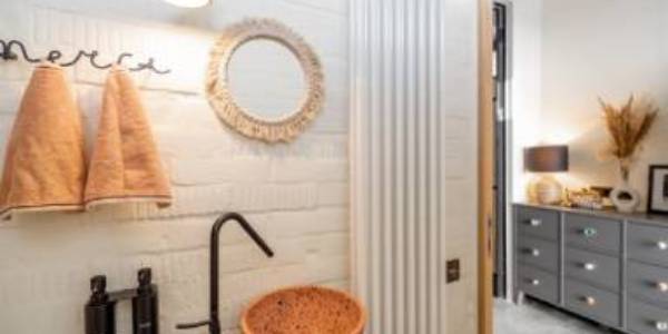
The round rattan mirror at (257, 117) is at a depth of 156.0 cm.
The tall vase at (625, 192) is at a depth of 330.3 cm.
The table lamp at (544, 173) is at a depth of 382.2 cm.
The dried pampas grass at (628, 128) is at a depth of 331.9 cm.
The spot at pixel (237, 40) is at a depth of 152.3 cm.
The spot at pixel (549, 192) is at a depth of 371.6 cm.
